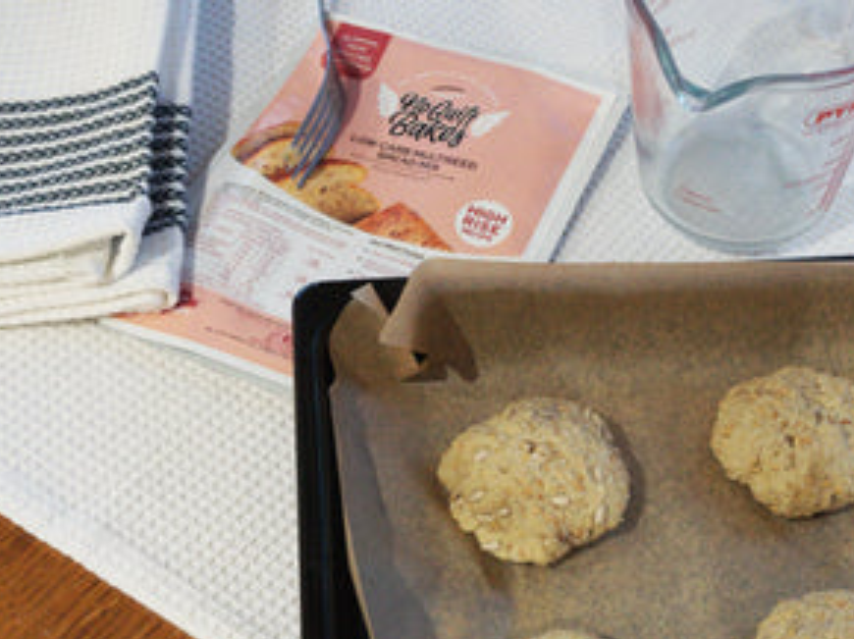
What is the maximum extent of the bread mix packet?
A. 48.9 cm
B. 24.8 cm
C. 12.5 cm
=> B. 24.8 cm
The parchment paper and the bread mix packet: which is further from the camera?
A. the parchment paper
B. the bread mix packet
=> B. the bread mix packet
